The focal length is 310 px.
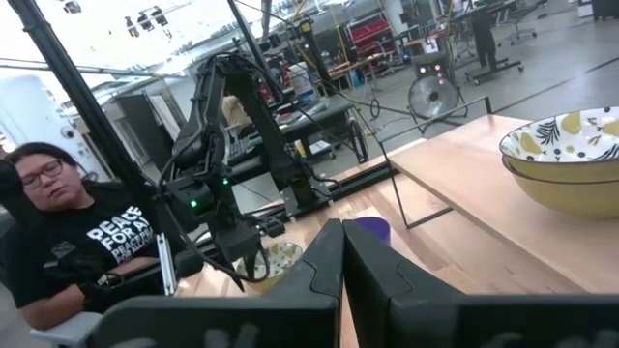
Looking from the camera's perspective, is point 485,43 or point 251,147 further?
point 485,43

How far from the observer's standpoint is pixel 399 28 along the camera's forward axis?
3835 mm

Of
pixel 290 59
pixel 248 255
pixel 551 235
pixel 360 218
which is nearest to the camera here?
pixel 551 235

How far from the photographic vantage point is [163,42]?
12.129ft

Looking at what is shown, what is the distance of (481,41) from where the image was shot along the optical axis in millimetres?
3778

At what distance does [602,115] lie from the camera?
0.272 meters

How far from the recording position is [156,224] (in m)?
0.762

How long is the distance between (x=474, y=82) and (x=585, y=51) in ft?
3.482

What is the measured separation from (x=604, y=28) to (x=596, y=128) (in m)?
4.914

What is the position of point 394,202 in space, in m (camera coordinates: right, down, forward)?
(0.185, 0.059, 0.695)

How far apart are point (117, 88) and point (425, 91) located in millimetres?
3458

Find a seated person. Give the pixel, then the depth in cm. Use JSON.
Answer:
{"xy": [67, 261], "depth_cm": 79.5}

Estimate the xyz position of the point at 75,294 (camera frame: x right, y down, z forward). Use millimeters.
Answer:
(-602, 305, 801)

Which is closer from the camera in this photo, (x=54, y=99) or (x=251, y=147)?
(x=251, y=147)

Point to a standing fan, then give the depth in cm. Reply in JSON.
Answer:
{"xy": [432, 95], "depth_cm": 316.4}

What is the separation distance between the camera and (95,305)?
0.820 meters

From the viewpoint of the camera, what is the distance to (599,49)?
3205 millimetres

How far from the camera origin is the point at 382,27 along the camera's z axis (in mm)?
3854

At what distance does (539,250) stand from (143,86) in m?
4.274
